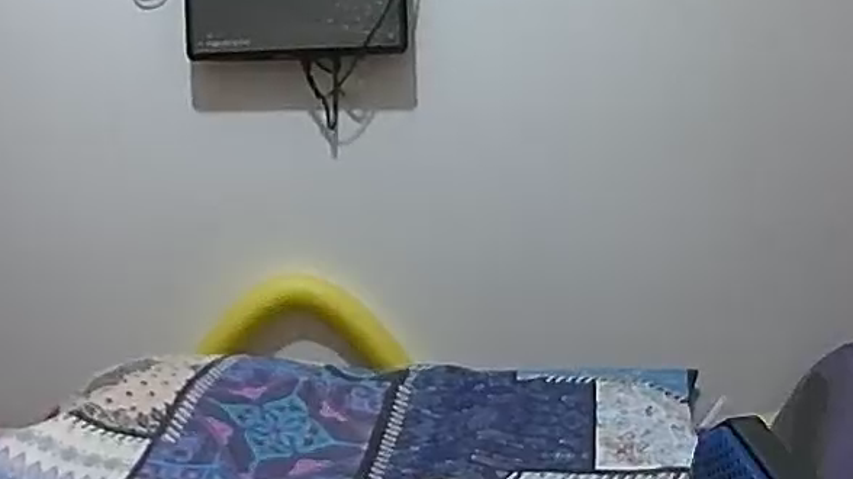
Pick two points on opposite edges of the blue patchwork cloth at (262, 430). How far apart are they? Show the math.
Real span ≈ 19.3 cm
Edges: (174, 407), (365, 457)
Span in pixels = sqrt((365 - 174)^2 + (457 - 407)^2) = 197 px
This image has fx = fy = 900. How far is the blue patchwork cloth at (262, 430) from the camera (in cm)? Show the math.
Distance from the camera = focal length * real span / span in pixels = 900 * 19.3 / 197 = 88.2 cm
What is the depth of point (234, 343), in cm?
169.3
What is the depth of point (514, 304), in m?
1.642
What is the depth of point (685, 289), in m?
1.594
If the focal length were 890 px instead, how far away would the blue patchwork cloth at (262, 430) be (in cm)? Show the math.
Distance from the camera = focal length * real span / span in pixels = 890 * 19.3 / 197 = 87.2 cm
